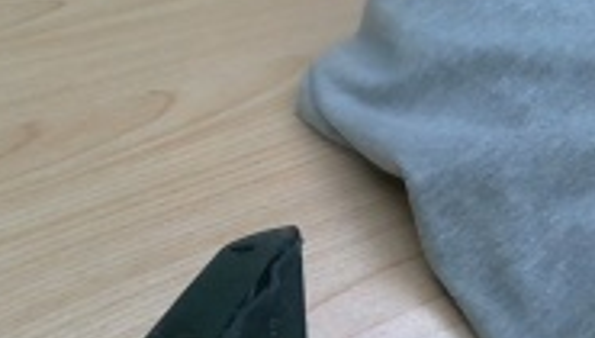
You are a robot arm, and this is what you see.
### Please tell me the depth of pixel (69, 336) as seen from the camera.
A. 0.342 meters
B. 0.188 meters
B

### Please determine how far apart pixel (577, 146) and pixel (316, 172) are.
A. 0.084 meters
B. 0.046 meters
A

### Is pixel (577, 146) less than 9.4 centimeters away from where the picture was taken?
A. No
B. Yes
A

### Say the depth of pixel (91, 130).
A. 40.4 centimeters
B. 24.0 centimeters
B

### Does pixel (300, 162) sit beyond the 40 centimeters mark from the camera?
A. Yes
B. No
B

